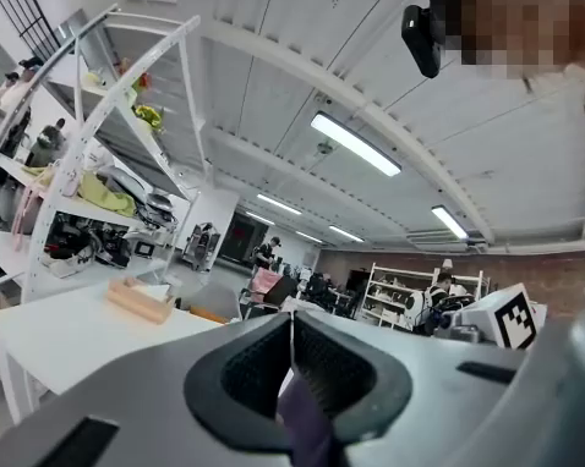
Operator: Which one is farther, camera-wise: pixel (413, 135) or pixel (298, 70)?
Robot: pixel (413, 135)
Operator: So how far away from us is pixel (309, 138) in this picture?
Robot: 8.3 ft
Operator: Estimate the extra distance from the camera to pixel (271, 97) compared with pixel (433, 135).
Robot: 1.1 ft
